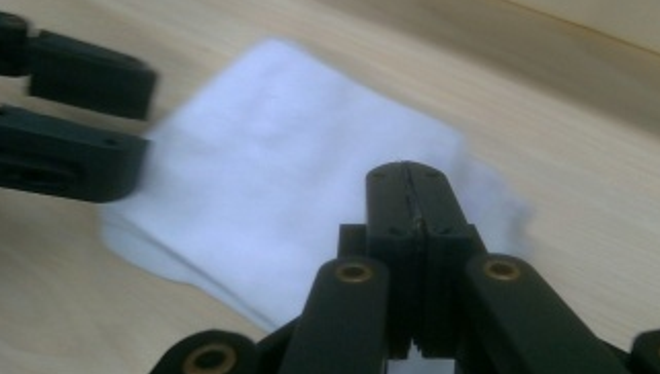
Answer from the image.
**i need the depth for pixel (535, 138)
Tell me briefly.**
15.6 cm or so.

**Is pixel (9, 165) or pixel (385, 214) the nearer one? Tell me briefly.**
The closer one is pixel (385, 214).

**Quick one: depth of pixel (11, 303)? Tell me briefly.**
It's 19.3 cm away.

